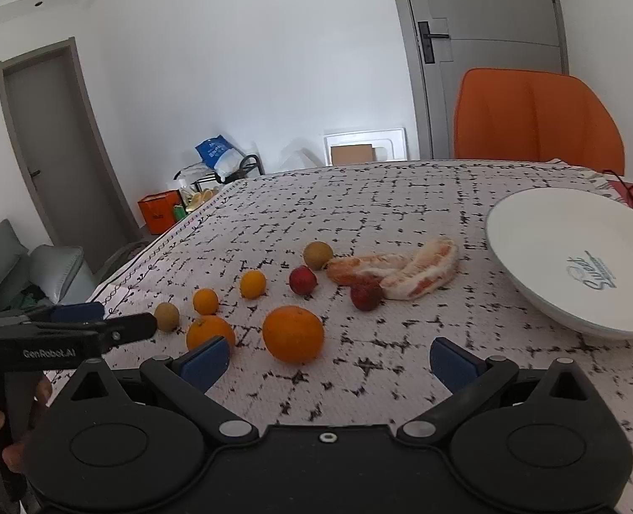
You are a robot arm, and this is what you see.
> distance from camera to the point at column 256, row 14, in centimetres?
139.0 centimetres
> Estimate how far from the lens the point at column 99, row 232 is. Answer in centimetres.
219.0 centimetres
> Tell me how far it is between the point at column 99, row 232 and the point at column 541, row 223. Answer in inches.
111.8 inches
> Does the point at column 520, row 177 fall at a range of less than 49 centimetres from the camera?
yes
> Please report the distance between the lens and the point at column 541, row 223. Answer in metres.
0.244 metres
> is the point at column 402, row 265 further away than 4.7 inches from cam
yes
